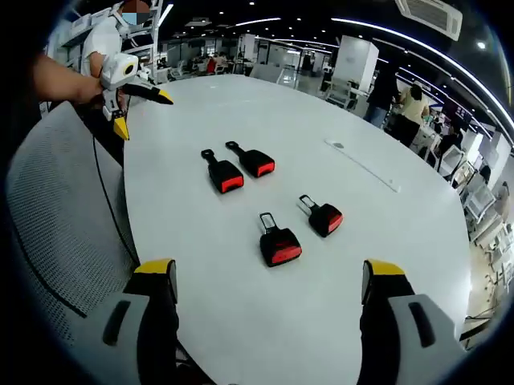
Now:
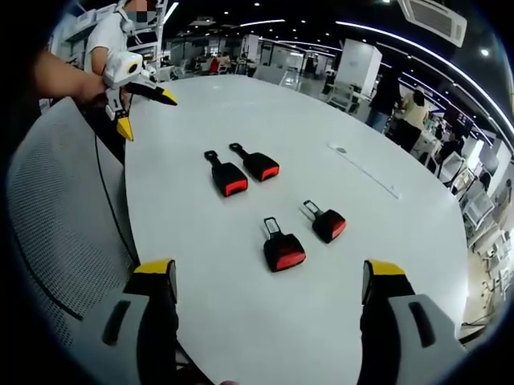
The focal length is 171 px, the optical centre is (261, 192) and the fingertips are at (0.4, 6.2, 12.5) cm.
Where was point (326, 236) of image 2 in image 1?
[322, 230]
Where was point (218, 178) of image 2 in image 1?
[215, 175]
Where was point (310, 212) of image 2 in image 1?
[306, 207]
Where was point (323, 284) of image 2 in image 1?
[320, 278]
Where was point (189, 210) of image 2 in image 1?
[186, 208]
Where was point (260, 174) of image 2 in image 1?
[256, 170]
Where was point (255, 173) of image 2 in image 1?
[251, 170]
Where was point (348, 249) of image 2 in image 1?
[346, 243]
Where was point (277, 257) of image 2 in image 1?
[273, 252]
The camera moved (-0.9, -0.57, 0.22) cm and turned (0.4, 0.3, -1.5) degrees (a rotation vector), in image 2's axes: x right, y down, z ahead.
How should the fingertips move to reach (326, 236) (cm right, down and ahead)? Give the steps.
In image 1: (322, 230)
Lens distortion: small
Corrected for the turn = (322, 230) rotated by (-0.4, -0.3, 1.5) degrees = (320, 233)
Shift in x = 320 − 326 = -6 px, too small to triangulate
Estimated depth ≈ 27.2 cm
Right of the camera ≈ 11.1 cm
Down from the camera ≈ 7.5 cm
Offset = (right, down, depth) − fingertips = (11.1, 7.5, 27.2) − (0.4, 6.2, 12.5) = (10.7, 1.3, 14.7) cm
Would closing now pinch that exact spot? no
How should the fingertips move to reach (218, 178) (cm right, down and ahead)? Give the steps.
In image 1: (215, 175)
Lens distortion: small
Corrected for the turn = (215, 175) rotated by (-0.4, -0.3, 1.5) degrees = (215, 175)
Shift in x = 215 − 218 = -3 px, too small to triangulate
Estimated depth ≈ 31.2 cm
Right of the camera ≈ -8.0 cm
Down from the camera ≈ -2.7 cm
Offset = (right, down, depth) − fingertips = (-8.0, -2.7, 31.2) − (0.4, 6.2, 12.5) = (-8.4, -8.9, 18.7) cm
Would closing now pinch that exact spot? no
